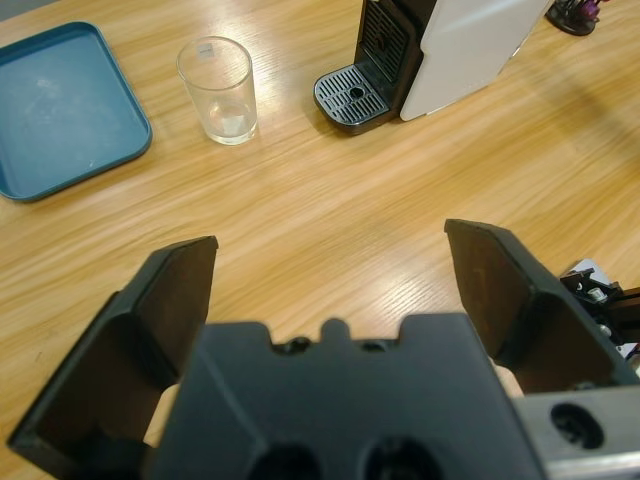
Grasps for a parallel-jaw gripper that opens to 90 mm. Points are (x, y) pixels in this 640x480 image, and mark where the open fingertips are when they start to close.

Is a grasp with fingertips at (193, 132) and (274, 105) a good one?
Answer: No

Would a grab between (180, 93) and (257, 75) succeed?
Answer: Yes

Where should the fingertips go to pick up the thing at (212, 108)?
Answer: [[177, 94], [262, 82]]

